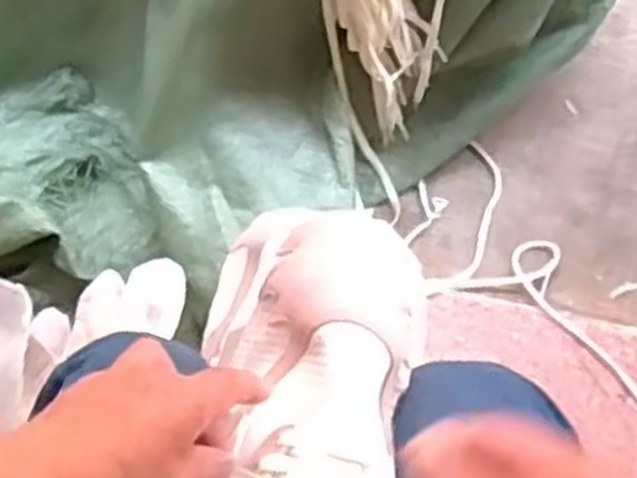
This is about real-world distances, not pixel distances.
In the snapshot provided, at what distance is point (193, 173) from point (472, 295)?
1.013ft

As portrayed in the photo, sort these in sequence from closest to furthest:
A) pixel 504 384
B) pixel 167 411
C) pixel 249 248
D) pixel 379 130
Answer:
pixel 167 411 → pixel 504 384 → pixel 249 248 → pixel 379 130

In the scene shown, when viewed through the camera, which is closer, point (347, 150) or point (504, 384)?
point (504, 384)

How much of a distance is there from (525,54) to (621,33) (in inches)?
7.42

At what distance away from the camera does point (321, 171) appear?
36.37 inches

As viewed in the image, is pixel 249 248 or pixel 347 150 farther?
pixel 347 150

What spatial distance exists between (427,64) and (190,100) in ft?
0.79

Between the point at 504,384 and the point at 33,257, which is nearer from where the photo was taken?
the point at 504,384

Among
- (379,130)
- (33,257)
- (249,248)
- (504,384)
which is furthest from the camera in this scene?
(379,130)

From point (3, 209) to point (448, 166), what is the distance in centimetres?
46.9

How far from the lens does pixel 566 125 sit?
1054mm

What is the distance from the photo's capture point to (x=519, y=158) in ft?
3.39

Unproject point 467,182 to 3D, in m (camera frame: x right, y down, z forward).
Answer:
(0.159, -0.063, 1.020)

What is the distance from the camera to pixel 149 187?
0.94 meters

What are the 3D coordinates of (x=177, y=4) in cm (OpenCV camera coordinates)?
(-13.4, -22.3, 86.6)

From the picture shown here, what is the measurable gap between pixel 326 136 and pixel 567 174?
0.925ft

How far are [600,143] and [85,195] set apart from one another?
1.850 feet

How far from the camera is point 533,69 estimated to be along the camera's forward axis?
99.7 centimetres

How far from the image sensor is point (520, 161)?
40.69 inches

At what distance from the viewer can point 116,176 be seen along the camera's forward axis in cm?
97.4

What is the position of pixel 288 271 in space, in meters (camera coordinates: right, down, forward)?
(-0.018, 0.018, 0.536)

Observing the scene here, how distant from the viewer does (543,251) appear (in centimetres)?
98.8

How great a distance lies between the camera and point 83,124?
1.00 metres
